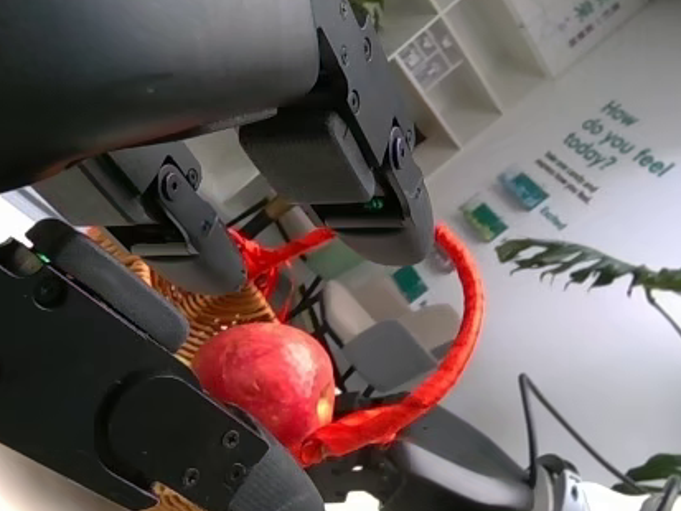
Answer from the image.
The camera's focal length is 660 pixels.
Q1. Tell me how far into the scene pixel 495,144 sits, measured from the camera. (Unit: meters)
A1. 3.96

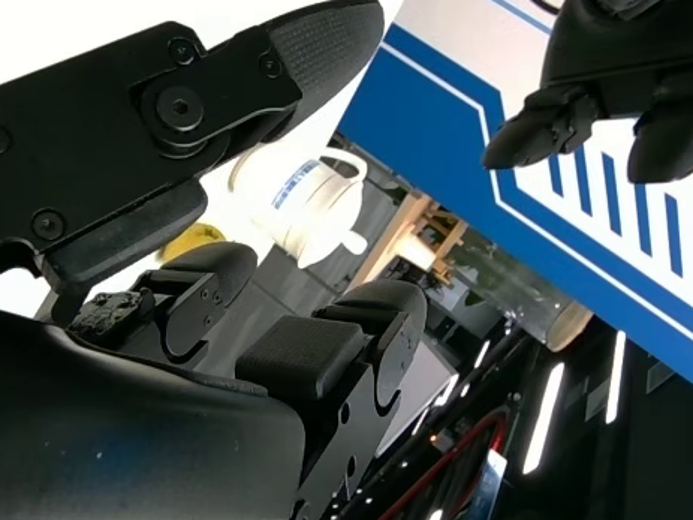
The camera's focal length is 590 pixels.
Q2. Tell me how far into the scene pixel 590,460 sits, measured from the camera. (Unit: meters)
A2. 4.15

